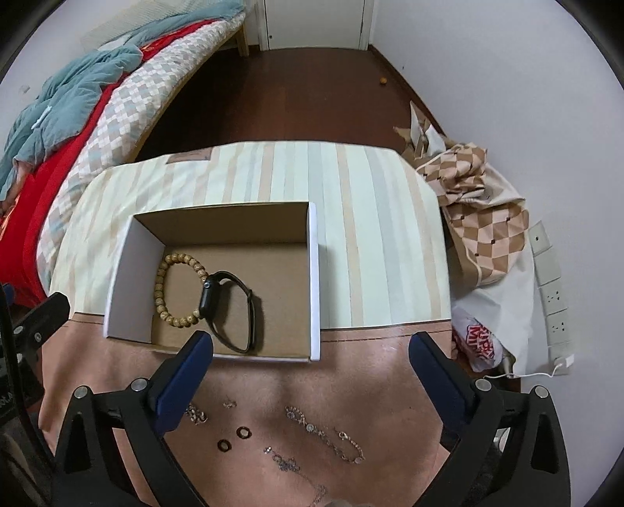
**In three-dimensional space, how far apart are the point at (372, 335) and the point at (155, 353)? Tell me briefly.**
22.4 cm or so.

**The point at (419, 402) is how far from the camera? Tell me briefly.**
I'd say 19.0 cm.

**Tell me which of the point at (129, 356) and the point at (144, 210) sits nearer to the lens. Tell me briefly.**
That's the point at (129, 356).

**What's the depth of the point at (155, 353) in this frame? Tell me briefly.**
Somewhere near 20.3 cm.

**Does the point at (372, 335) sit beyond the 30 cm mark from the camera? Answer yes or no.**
No.

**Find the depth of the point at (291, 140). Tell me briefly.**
Estimated at 93.8 cm.

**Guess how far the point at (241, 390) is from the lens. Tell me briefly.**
Somewhere near 19.6 cm.

